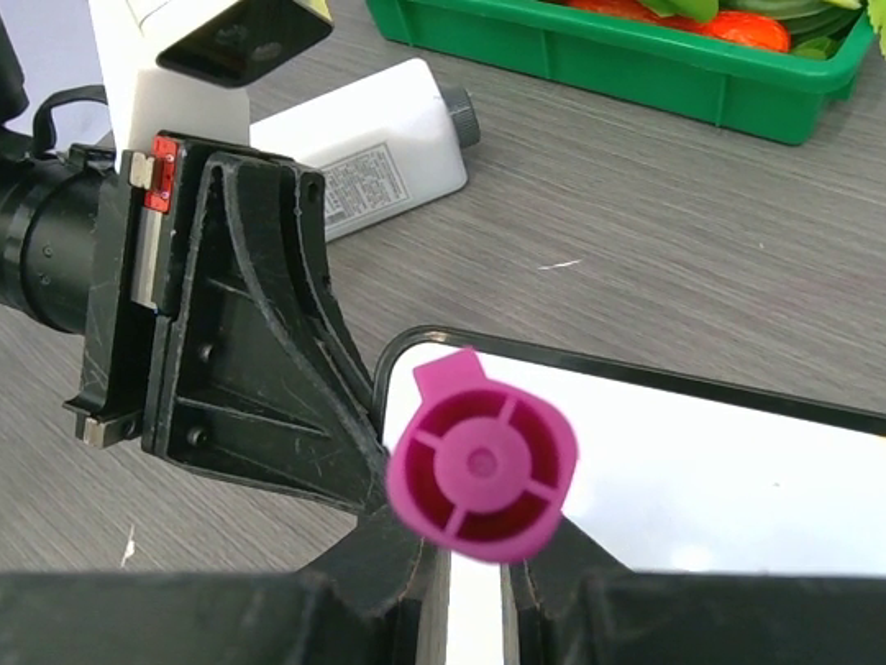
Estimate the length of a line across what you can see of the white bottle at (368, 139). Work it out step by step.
Physical span ~ 8.0 cm
Opposite edges: (346, 86), (398, 213)
Span in the image = sqrt((398 - 346)**2 + (213 - 86)**2) = 137 px
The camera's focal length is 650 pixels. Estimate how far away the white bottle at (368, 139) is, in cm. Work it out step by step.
Depth = focal length * physical span / span in the image = 650 * 8.0 / 137 = 38.0 cm
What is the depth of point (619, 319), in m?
0.353
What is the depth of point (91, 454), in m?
0.388
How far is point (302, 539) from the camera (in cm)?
33.4
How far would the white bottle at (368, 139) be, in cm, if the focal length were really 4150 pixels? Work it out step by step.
Depth = focal length * physical span / span in the image = 4150 * 8.0 / 137 = 242.3 cm
